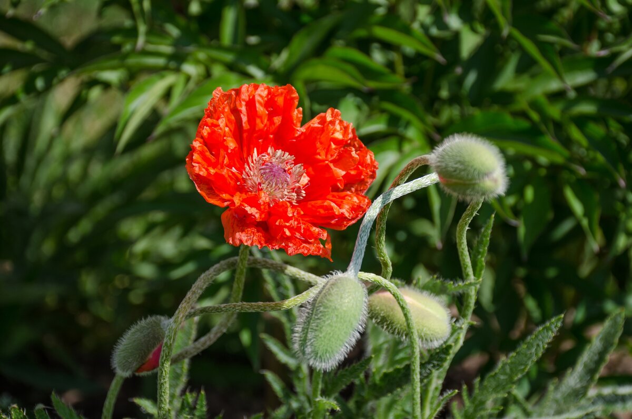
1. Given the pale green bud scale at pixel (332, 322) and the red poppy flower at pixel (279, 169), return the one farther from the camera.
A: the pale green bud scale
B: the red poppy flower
B
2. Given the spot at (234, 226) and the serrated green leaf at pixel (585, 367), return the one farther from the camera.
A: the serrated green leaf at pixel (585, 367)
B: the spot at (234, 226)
A
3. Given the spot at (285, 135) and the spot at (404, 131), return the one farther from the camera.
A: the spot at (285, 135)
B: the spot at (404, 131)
B
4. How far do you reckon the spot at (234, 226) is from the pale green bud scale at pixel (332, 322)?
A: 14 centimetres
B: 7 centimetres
B
